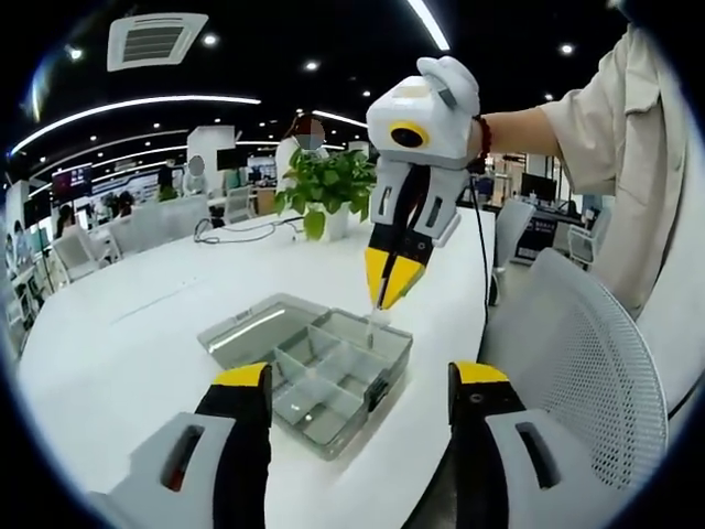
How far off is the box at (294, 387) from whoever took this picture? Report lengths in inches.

approx. 8.9 in

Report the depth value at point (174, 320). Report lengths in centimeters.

approx. 31.4 cm

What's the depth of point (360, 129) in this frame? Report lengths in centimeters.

approx. 533.8 cm

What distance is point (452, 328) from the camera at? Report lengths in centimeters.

approx. 32.3 cm

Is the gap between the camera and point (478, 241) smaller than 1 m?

yes

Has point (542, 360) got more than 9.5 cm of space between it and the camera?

yes

